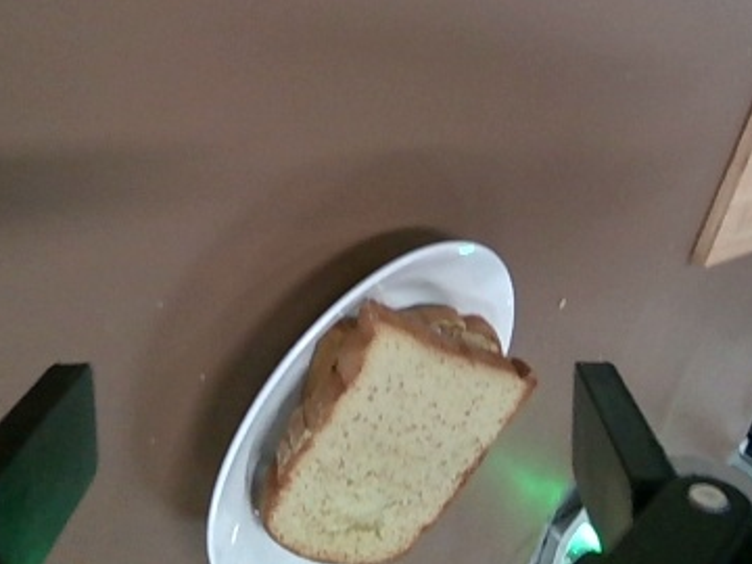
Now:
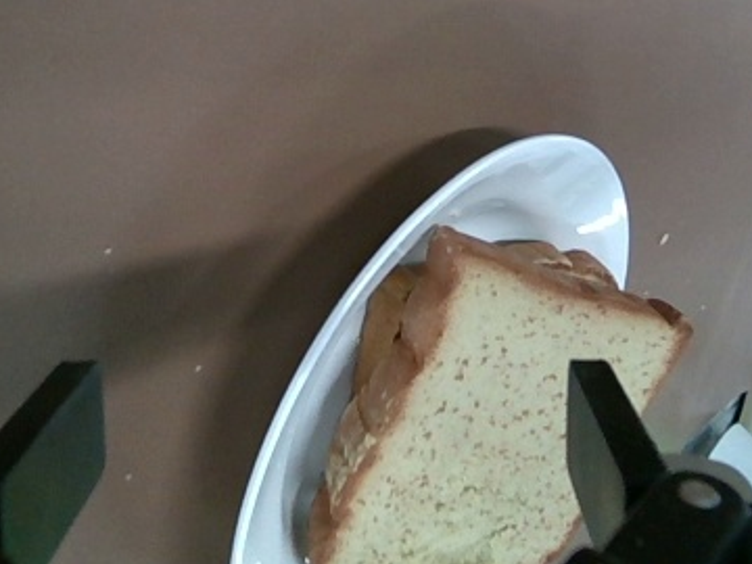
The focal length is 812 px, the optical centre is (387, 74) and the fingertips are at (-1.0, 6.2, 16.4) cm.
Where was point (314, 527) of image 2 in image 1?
[265, 487]
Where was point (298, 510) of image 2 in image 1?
[256, 476]
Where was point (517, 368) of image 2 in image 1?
[409, 396]
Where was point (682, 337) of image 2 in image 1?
[528, 387]
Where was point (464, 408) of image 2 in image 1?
[372, 419]
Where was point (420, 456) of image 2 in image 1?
[340, 448]
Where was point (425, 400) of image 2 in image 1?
[346, 411]
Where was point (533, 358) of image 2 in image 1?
[421, 391]
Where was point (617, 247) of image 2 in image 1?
[504, 315]
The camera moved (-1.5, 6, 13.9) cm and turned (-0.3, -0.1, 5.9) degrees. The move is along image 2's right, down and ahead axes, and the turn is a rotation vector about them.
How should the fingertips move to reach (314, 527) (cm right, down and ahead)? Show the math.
Same point in image 1: (265, 487)
Lens distortion: small
With the camera's turn undone = (265, 487) rotated by (0.3, 0.1, -5.9) degrees = (310, 492)
Shift in y = 492 - 527 = -35 px
Pixels from centre = 492 - 74 = 418 px
Depth = (focal length * move down - pixels from centre * move ahead) / shift = (812 * 6 - 418 * 13.9) / (-35) = (4872 - 5810.2) / (-35) = -938.2 / (-35) = 26.8 cm
Right of the camera: about -2.4 cm
Down from the camera: about 15.1 cm
Offset = (right, down, depth) - fingertips = (-2.4, 15.1, 26.8) - (-1.0, 6.2, 16.4) = (-1.4, 8.9, 10.4) cm
Would the fingertips close on that exact spot? no
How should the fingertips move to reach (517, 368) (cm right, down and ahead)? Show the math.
Same point in image 1: (409, 396)
Lens distortion: small
With the camera's turn undone = (409, 396) rotated by (0.3, 0.1, -5.9) degrees = (443, 387)
Shift in x = 443 - 517 = -74 px
Pixels from centre = 443 - 387 = 56 px
Depth = (focal length * move right - pixels from centre * move ahead) / shift = (812 * (-1.5) - 56 * 13.9) / (-74) = (-1218 - 778.4) / (-74) = -1996.4 / (-74) = 27.0 cm
Right of the camera = (x - centre x) * depth / focal length = (517 - 387) * 27.0 / 812 = 4.3 cm
Down from the camera = (y - centre y) * depth / focal length = (368 - 74) * 27.0 / 812 = 9.8 cm
Offset = (right, down, depth) - fingertips = (4.3, 9.8, 27.0) - (-1.0, 6.2, 16.4) = (5.3, 3.6, 10.6) cm
Would the fingertips close on that exact spot? no
